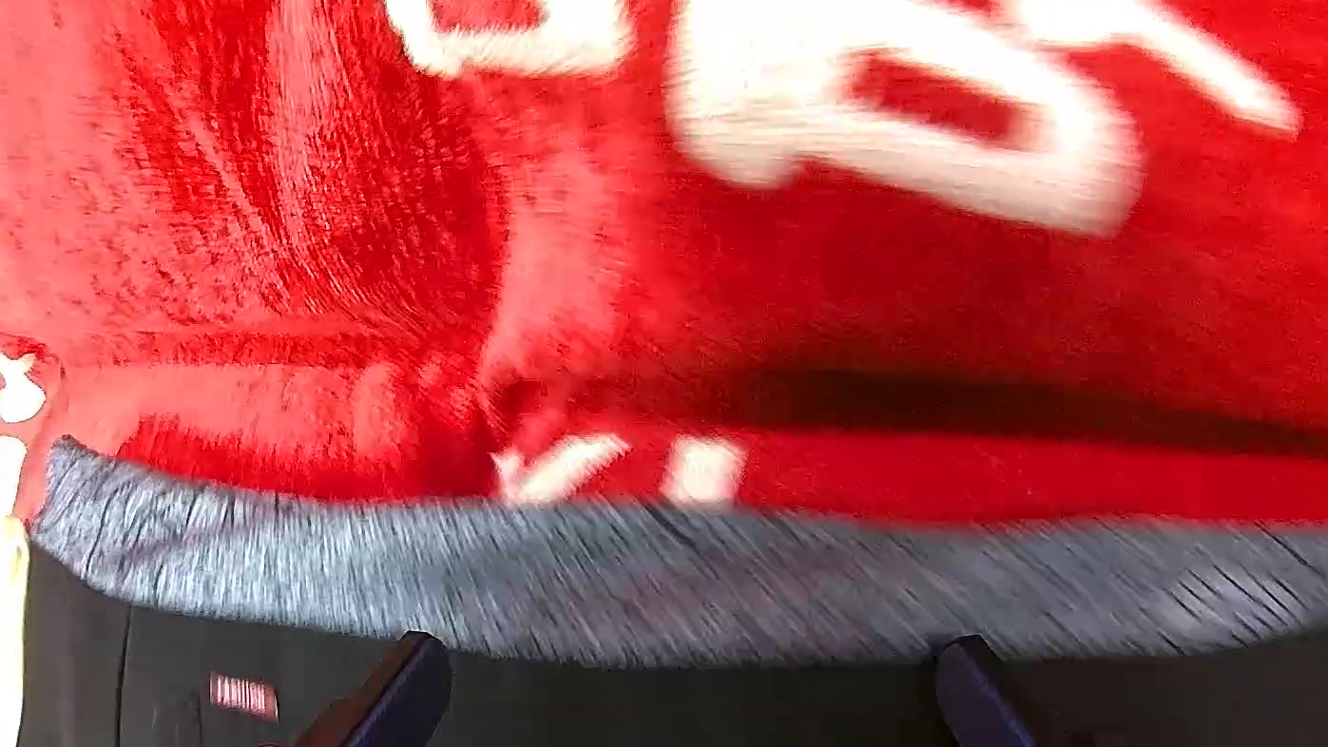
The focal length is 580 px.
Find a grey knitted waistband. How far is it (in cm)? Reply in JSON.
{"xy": [590, 581], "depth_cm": 13.2}
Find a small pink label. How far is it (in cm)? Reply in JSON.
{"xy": [243, 695], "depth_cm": 12.5}
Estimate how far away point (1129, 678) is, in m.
0.11
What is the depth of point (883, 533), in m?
0.13
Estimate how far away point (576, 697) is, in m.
0.13
